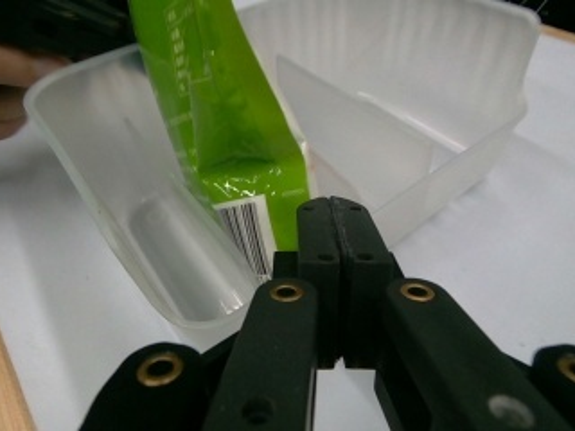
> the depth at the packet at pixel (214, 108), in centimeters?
14.1 cm
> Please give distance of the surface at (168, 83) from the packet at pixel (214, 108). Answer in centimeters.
3.3 cm
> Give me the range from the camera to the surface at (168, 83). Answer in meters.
0.160 m
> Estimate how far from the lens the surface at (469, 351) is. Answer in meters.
0.058 m
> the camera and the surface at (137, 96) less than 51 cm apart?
yep
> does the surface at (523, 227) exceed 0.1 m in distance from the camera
yep
